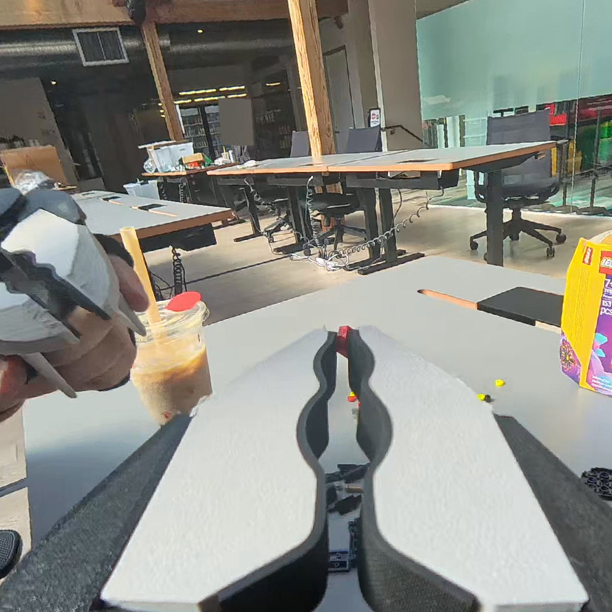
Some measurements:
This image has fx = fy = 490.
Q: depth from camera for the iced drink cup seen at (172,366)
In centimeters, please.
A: 45.3 centimeters
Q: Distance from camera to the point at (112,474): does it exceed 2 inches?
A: yep
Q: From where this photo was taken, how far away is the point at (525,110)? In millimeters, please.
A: 4557 millimeters
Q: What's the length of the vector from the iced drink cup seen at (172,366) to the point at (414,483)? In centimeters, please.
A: 40.2 centimeters
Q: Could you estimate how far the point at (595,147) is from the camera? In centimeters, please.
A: 410.0 centimeters
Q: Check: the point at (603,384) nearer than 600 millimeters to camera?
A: yep
